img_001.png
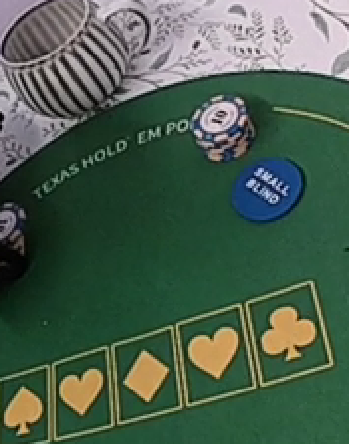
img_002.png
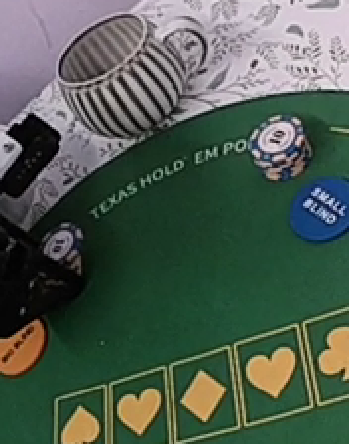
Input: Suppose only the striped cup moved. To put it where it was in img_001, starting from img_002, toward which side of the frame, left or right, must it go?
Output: left
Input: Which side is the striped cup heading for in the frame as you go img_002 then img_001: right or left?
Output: left
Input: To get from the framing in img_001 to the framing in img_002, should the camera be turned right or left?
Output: left
